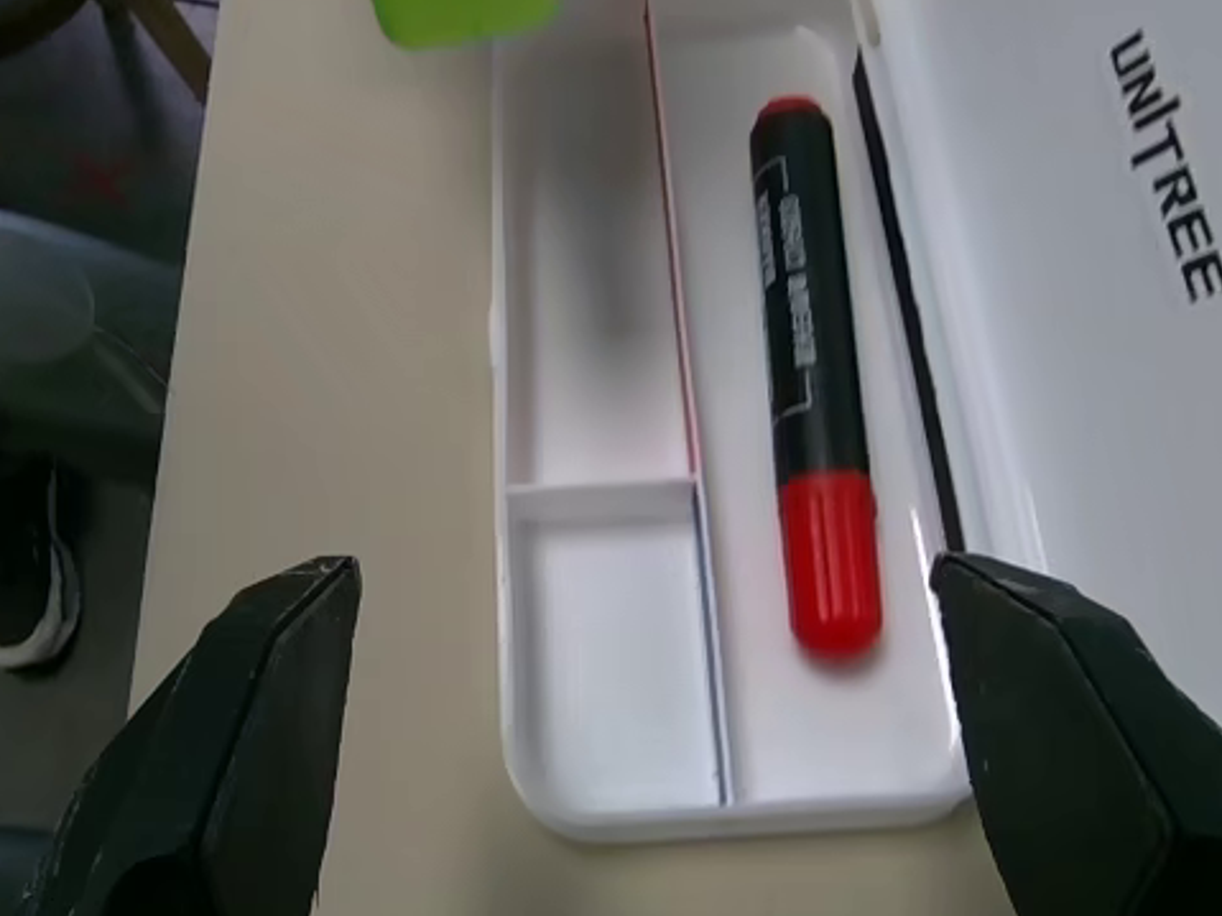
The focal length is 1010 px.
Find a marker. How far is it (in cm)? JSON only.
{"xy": [820, 445], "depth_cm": 18.9}
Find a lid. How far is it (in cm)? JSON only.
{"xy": [1149, 113], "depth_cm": 16.6}
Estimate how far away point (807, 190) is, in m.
0.211
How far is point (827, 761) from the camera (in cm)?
17.7
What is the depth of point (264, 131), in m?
0.244
